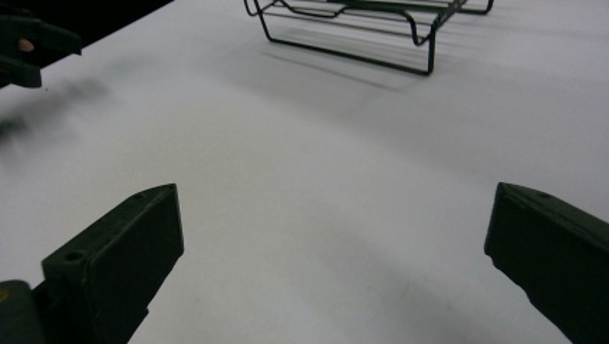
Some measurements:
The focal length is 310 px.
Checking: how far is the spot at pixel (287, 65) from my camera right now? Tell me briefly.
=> Approximately 31.3cm.
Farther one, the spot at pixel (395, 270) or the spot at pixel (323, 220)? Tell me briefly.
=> The spot at pixel (323, 220).
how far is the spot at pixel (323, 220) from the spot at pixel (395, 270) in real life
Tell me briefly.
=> 4.8cm or so.
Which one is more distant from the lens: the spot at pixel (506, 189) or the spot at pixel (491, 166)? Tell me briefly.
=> The spot at pixel (491, 166).
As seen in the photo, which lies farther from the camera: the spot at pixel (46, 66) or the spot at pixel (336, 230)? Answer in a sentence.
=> That would be the spot at pixel (46, 66).
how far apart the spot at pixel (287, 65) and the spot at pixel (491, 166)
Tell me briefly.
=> About 21.1cm.
